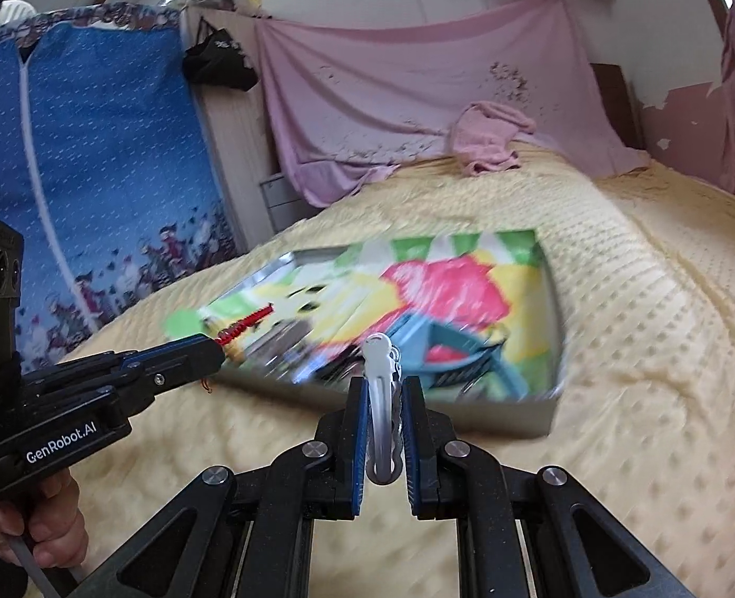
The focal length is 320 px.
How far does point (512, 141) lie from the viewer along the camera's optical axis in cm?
98.9

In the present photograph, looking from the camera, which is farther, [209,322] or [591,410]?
[209,322]

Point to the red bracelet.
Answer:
[246,324]

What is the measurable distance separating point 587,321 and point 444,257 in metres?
0.186

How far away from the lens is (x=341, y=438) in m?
0.085

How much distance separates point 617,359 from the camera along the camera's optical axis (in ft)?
0.578

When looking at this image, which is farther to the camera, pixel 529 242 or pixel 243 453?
pixel 529 242

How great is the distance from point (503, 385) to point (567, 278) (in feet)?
0.622

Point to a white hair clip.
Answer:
[381,370]

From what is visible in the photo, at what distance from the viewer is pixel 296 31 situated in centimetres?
135.7

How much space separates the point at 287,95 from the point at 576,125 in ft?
4.715

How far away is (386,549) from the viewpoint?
0.112 meters

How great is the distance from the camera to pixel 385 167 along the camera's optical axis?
122.1 cm

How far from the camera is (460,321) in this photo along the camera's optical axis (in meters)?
0.274

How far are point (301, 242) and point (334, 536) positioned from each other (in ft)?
1.589

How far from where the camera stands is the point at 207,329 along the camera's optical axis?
1.094ft

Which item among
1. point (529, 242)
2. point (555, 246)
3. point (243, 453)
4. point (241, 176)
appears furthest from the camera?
point (241, 176)

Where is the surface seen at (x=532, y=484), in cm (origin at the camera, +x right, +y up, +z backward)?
(4.1, -4.7, -6.4)

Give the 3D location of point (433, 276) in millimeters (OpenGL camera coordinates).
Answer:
(73, 25, -355)

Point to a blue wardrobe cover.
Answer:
[88, 159]
